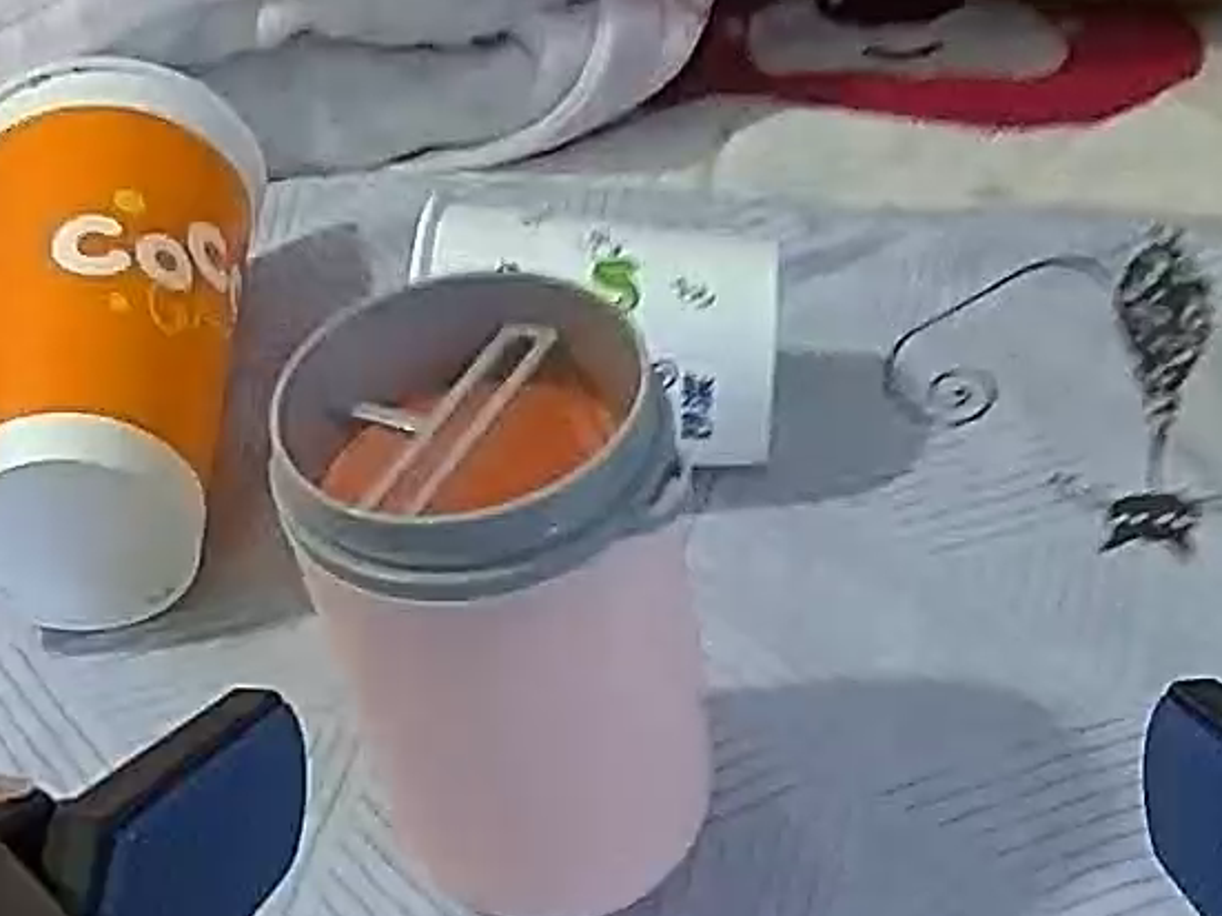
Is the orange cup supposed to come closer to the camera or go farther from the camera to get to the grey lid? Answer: closer
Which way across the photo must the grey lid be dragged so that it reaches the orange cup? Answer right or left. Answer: left
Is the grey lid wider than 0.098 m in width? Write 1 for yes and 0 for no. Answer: 0
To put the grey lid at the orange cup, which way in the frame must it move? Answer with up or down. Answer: up
